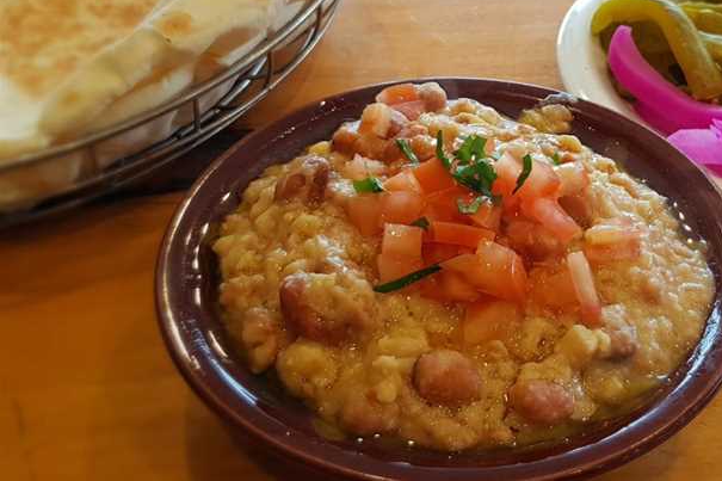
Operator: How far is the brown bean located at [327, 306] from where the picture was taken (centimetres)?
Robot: Roughly 35.2 centimetres.
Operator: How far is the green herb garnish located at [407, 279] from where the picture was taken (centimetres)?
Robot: Roughly 35.7 centimetres.
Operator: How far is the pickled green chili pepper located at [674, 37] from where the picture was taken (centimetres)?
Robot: Roughly 49.5 centimetres.
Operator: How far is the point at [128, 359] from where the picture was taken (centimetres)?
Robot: Roughly 38.9 centimetres.
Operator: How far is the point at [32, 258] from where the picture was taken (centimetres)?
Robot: Roughly 40.8 centimetres.
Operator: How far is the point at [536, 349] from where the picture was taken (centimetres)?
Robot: Roughly 35.6 centimetres.
